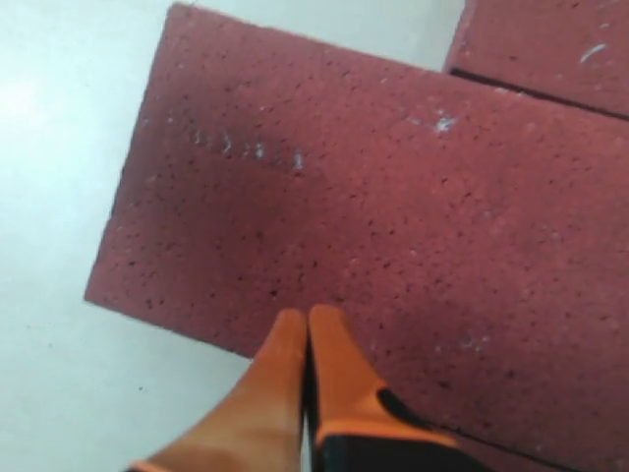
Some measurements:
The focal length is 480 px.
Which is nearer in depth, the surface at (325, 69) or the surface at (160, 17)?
Should be the surface at (325, 69).
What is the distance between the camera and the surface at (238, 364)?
It's about 0.232 meters away.
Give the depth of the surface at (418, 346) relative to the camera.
Roughly 0.176 meters.
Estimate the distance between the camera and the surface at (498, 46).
0.175 meters or so.
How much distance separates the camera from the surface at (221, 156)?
0.183 meters.
